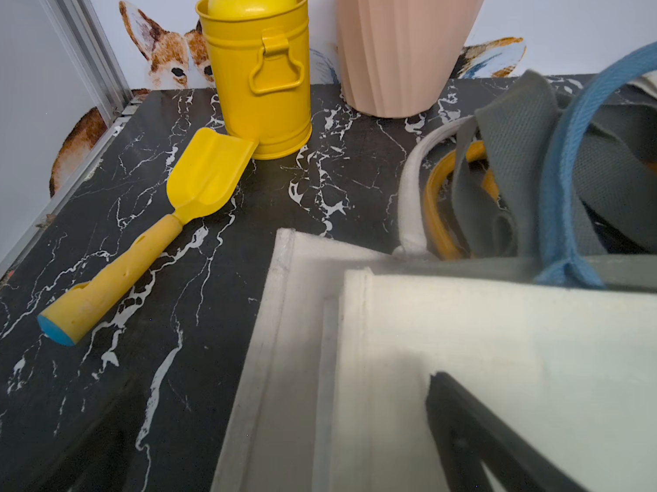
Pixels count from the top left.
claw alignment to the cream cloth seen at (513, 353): Right 7.7 cm, up 0.5 cm.
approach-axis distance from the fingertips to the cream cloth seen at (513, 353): 0.9 cm.
